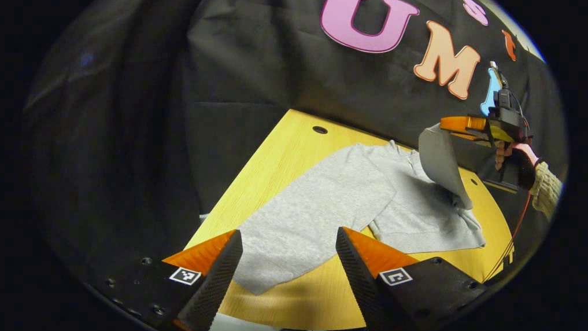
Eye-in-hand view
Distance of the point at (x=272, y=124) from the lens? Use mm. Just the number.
708
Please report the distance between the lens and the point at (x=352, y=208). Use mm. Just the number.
326
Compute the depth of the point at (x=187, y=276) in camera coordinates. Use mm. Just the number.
64
